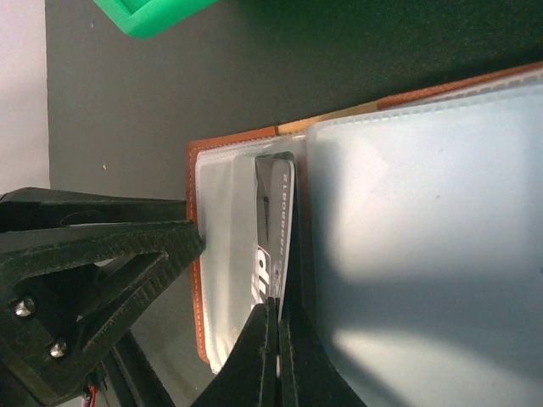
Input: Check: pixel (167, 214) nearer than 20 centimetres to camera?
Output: Yes
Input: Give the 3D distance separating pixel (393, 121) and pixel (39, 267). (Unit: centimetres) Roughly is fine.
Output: 11 centimetres
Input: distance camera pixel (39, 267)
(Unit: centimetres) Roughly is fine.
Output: 11 centimetres
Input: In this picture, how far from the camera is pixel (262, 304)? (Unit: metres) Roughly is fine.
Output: 0.09 metres
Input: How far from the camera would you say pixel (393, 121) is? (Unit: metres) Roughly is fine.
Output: 0.08 metres
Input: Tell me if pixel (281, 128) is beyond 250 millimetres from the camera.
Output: No
